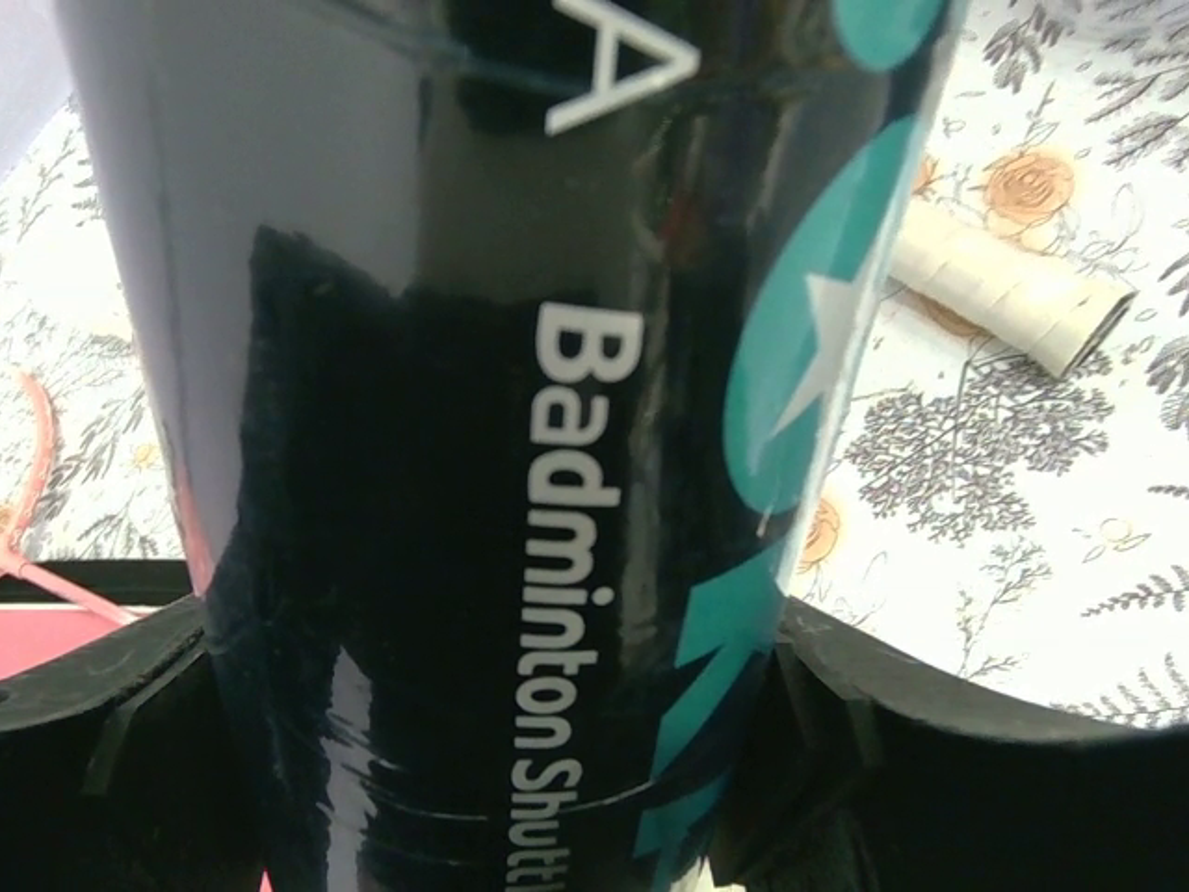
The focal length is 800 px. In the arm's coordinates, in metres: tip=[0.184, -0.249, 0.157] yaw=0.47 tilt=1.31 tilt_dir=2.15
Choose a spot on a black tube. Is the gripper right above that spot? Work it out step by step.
Black tube: at (489, 259)
Going straight down, the gripper lands at: (667, 667)
Gap right in the picture ≈ 0.039 m, after correcting for the viewing angle (in raw pixels, the point is left of the landing spot)
Gap up in the picture ≈ -0.011 m, after correcting for the viewing angle (in raw pixels, the point is above the landing spot)
Picture right, in the arm's axes = (cos(yaw), sin(yaw)) = (cos(0.47), sin(0.47)) = (0.892, 0.453)
Picture up, in the arm's axes = (-sin(yaw), cos(yaw)) = (-0.453, 0.892)
Move = gap right × picture right + gap up × picture up = 0.039 × (0.892, 0.453) + (-0.011) × (-0.453, 0.892) = (0.040, 0.008) m
Goal = tip + move = (0.184, -0.249) + (0.040, 0.008) = (0.224, -0.241) m
Distance to move = √(0.040² + 0.008²) = 0.041 m
Lined up (within 0.02 m)? 0.041 ≥ 0.02, so no
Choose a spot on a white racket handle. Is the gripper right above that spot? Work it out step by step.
White racket handle: at (1048, 307)
Going straight down, the gripper lands at: (667, 667)
Gap right in the picture ≈ 0.130 m
Gap up in the picture ≈ 0.095 m
Picture right, in the arm's axes = (cos(yaw), sin(yaw)) = (cos(0.47), sin(0.47)) = (0.892, 0.453)
Picture up, in the arm's axes = (-sin(yaw), cos(yaw)) = (-0.453, 0.892)
Move = gap right × picture right + gap up × picture up = 0.130 × (0.892, 0.453) + 0.095 × (-0.453, 0.892) = (0.073, 0.144) m
Goal = tip + move = (0.184, -0.249) + (0.073, 0.144) = (0.257, -0.105) m
Distance to move = √(0.073² + 0.144²) = 0.161 m
Lined up (within 0.02 m)? 0.161 ≥ 0.02, so no
